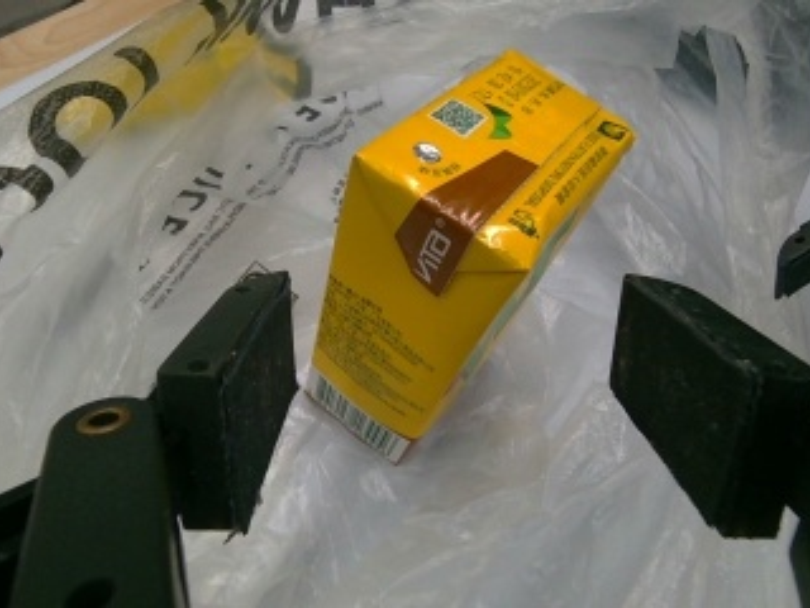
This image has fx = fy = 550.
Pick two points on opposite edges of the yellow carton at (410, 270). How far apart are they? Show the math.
Physical size ≈ 12.0 cm
Endpoints: (318, 402), (549, 72)
Apparent size = √((549 − 318)² + (402 − 72)²) = 403 px
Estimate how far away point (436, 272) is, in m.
0.112
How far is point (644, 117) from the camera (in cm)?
25.1
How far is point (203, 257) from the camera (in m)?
0.204
